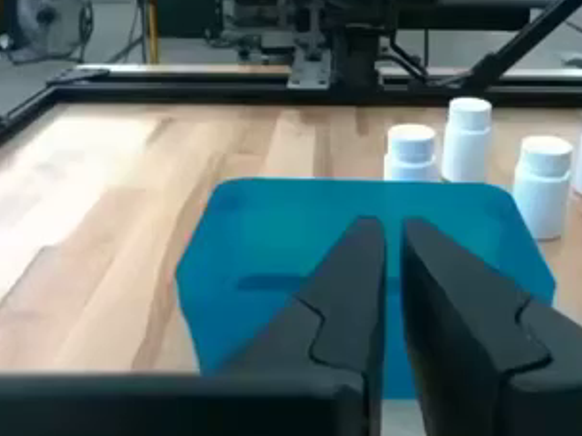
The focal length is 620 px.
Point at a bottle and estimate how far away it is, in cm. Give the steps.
Pixel: (542, 171)
Opposite edges: (514, 184), (567, 190)
Apparent size = sqrt((567 - 514)^2 + (190 - 184)^2) = 53 px
Physical size: about 4.0 cm
Distance from the camera = focal length * physical size / apparent size = 620 * 4.0 / 53 = 46.8 cm
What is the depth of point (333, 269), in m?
0.082
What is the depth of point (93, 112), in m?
0.762
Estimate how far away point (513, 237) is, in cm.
37.7
